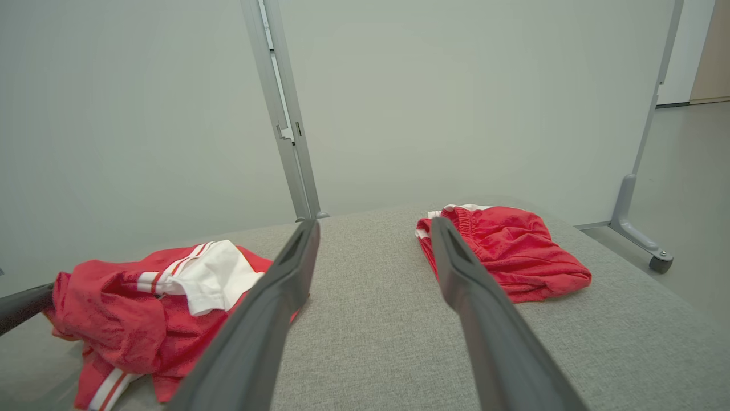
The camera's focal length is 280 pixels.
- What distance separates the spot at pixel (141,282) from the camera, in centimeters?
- 24.3 centimeters
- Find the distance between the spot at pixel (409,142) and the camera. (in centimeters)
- 71.3 centimeters
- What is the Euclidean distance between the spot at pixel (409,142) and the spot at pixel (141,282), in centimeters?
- 60.7 centimeters
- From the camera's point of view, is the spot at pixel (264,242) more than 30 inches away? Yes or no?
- No
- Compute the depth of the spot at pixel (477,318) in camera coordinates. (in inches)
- 2.7 inches
